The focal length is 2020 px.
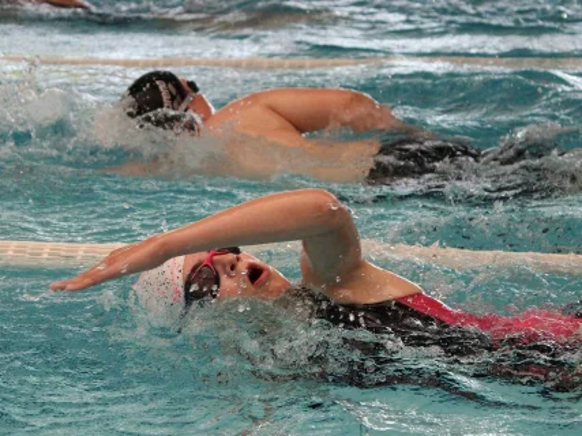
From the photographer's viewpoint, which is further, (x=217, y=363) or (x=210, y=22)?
(x=210, y=22)

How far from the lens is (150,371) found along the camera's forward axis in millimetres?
5581

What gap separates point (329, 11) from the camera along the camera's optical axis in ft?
56.9

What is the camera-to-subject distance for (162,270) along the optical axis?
5597 mm

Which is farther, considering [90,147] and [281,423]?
[90,147]

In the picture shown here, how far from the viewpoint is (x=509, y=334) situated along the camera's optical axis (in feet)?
17.3

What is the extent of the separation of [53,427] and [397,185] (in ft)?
11.8

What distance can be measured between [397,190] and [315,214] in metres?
3.56

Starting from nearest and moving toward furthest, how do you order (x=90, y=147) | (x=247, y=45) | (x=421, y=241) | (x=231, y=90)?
(x=421, y=241)
(x=90, y=147)
(x=231, y=90)
(x=247, y=45)

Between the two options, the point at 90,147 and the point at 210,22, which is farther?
the point at 210,22

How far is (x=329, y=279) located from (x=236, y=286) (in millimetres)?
251

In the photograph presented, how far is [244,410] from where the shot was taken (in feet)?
16.7

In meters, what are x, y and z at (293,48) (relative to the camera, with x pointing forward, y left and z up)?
(15.10, -0.02, 1.27)

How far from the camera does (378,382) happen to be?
5.21 m

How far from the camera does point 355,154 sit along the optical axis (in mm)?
8806

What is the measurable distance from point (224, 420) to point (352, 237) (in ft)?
1.92

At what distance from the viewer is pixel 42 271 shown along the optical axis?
280 inches

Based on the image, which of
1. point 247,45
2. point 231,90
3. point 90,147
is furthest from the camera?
point 247,45

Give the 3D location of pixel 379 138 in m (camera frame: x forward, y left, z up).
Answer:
(9.11, -0.40, 0.36)

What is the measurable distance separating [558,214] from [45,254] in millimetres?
1962

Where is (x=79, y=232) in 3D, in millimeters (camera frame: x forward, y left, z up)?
(7966, 833, -56)

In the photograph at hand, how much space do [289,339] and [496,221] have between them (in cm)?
246

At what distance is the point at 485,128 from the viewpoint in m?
10.6
